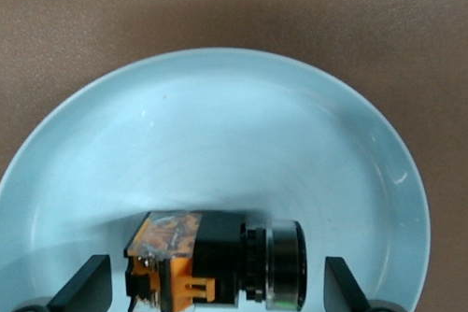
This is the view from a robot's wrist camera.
You point straight at the plate at (x=205, y=128) after moving 4 millimetres left and 68 millimetres up.
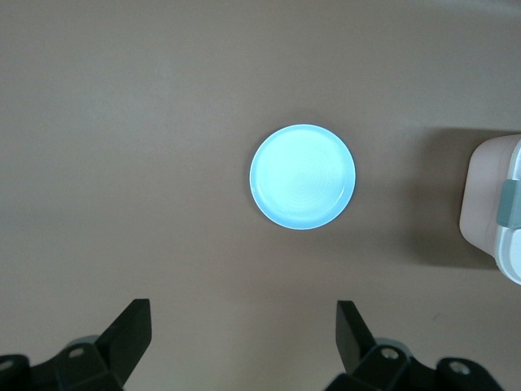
You point straight at the plate at (x=303, y=174) after moving 81 millimetres right and 70 millimetres up.
